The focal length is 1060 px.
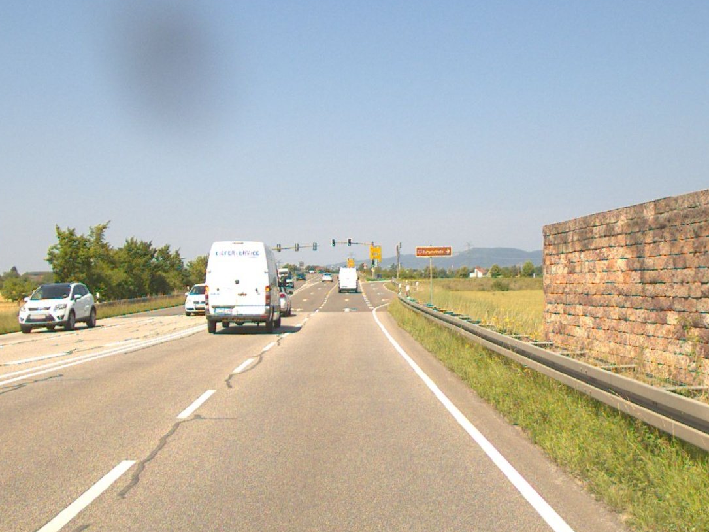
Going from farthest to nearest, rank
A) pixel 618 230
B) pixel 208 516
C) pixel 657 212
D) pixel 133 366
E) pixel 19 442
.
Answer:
1. pixel 133 366
2. pixel 618 230
3. pixel 657 212
4. pixel 19 442
5. pixel 208 516

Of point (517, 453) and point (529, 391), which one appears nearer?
point (517, 453)

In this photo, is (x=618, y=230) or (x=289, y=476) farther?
(x=618, y=230)

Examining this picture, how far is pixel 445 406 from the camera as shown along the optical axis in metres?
13.1

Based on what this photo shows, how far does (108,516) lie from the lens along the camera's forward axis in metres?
6.80

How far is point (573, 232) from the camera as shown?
16.2 metres

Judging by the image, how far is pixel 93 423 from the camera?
37.7ft

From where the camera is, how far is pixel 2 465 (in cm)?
893

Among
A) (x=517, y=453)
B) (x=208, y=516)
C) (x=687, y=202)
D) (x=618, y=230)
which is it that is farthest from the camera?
(x=618, y=230)

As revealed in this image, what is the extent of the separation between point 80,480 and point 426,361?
1301 centimetres

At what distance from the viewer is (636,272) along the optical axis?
13.3 meters

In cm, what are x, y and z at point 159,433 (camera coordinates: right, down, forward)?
(-199, 162, 1073)

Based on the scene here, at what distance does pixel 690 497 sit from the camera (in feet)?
22.1

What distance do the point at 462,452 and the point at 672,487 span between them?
284cm

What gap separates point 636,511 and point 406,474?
6.52 ft

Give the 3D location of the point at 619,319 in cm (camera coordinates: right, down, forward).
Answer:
(353, 67, 1405)

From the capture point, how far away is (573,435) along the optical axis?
32.1 ft

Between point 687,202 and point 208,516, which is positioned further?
point 687,202

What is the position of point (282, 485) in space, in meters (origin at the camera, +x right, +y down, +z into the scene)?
(-0.54, 1.59, 7.98)

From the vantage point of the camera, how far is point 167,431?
10.9 metres

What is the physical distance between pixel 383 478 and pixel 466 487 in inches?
28.3

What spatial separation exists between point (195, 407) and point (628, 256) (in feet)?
19.0

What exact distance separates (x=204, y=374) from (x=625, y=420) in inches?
411
